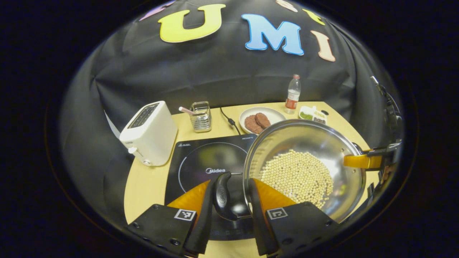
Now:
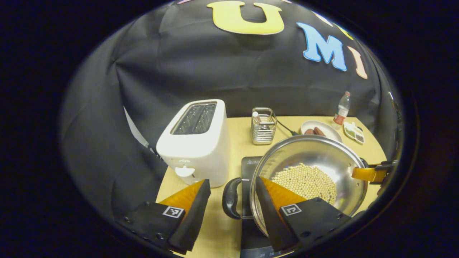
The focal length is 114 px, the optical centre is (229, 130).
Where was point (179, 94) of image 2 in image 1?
[143, 99]
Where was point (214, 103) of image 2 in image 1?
[157, 104]
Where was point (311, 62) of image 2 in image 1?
[256, 52]
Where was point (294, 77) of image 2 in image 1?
[237, 69]
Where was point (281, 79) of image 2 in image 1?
[223, 73]
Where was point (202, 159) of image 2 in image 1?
[136, 141]
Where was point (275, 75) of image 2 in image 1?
[216, 70]
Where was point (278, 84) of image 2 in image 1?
[220, 78]
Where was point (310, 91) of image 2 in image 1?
[258, 80]
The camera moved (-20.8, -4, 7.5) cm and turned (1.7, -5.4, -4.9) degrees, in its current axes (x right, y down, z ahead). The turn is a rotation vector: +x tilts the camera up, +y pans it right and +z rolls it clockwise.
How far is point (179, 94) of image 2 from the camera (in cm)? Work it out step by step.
Same point in image 1: (143, 99)
Lens distortion: too large to triangulate
Estimated depth ~ 49.7 cm
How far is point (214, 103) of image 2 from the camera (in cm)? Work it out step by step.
Same point in image 1: (157, 104)
Lens distortion: too large to triangulate
Estimated depth ~ 37.0 cm
